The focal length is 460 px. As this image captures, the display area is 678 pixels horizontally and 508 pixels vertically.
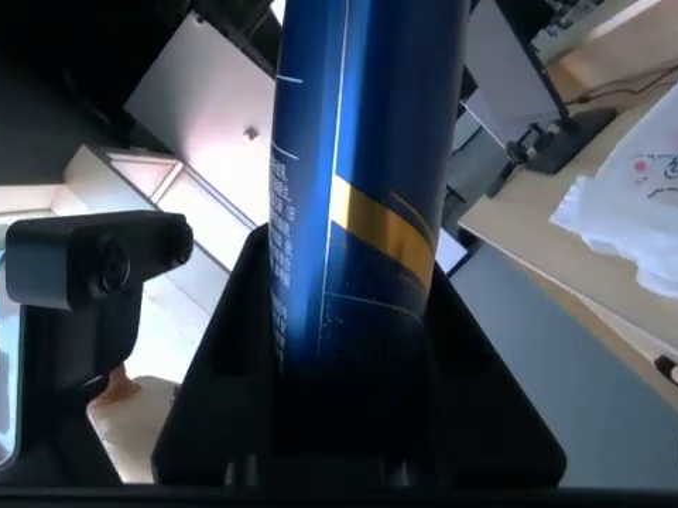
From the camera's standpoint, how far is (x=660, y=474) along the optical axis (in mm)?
1331

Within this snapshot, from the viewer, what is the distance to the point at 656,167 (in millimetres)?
535

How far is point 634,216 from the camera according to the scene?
1.353 feet

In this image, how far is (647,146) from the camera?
52.8 centimetres

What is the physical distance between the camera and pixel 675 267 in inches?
15.74

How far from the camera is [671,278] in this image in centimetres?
40.9

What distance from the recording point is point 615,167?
1.800 ft
